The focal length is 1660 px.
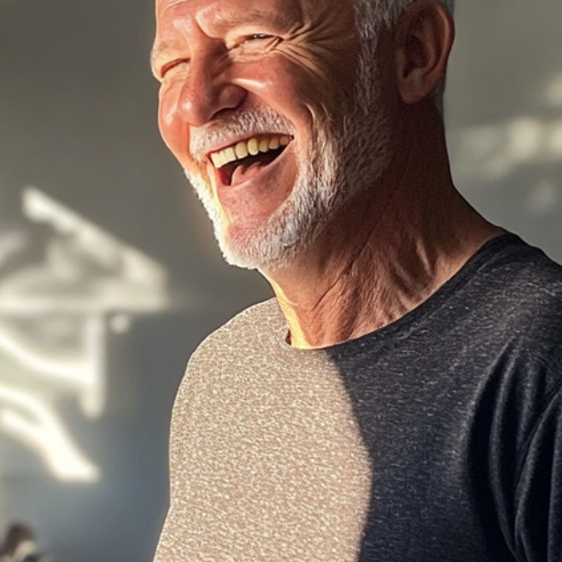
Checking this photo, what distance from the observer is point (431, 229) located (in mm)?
1322

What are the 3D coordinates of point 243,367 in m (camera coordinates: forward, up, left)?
(1.44, -0.08, 0.03)

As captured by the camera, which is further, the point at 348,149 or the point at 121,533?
the point at 121,533

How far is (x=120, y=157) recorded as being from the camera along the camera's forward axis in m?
2.56

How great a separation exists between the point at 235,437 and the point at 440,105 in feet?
1.05

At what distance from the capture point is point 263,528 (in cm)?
131

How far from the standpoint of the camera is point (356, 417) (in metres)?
1.27

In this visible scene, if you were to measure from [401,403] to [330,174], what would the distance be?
0.21 metres

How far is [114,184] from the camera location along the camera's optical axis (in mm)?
2554

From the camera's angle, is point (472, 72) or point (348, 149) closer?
point (348, 149)

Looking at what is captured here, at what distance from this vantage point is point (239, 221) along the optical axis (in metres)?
1.35

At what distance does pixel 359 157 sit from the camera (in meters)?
1.34

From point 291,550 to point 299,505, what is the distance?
0.12 feet

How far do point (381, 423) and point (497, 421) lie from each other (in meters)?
0.12

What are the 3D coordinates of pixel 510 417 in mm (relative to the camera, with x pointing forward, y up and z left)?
(1157, -95, -158)

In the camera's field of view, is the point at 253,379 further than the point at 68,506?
No

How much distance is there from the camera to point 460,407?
119 cm

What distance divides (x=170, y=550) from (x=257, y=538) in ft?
0.39

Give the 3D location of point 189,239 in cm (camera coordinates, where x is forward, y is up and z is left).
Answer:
(256, 6, 14)

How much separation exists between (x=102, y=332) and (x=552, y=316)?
147 cm

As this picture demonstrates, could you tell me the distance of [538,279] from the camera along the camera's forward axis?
1.21 metres
